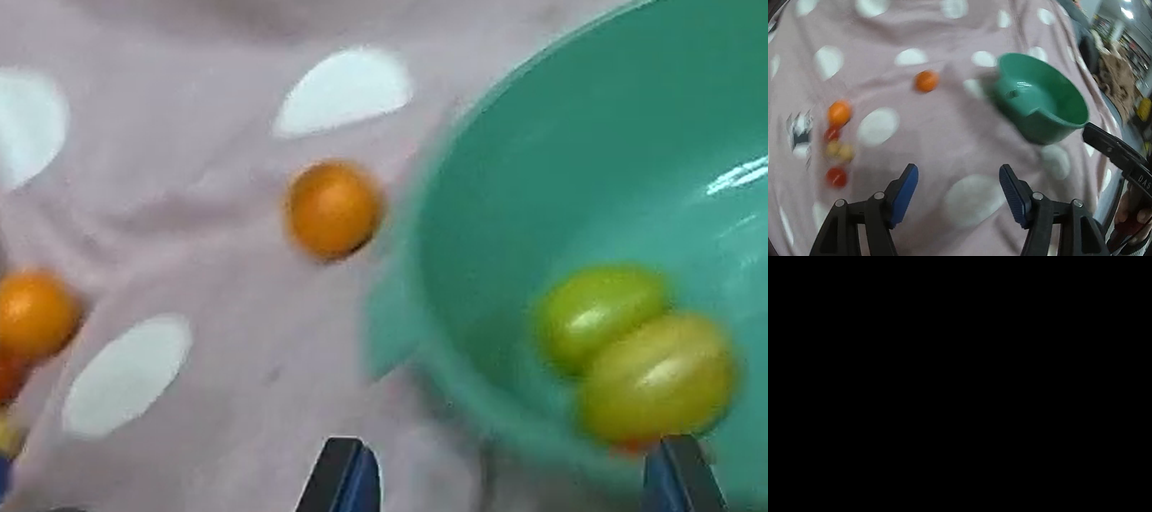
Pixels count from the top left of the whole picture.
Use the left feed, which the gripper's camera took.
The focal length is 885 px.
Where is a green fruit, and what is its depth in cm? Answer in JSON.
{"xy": [596, 312], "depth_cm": 25.0}
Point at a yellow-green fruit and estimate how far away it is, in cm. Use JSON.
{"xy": [660, 376], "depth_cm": 22.2}
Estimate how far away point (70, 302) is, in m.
0.396
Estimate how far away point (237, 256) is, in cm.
40.1
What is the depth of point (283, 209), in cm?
40.0
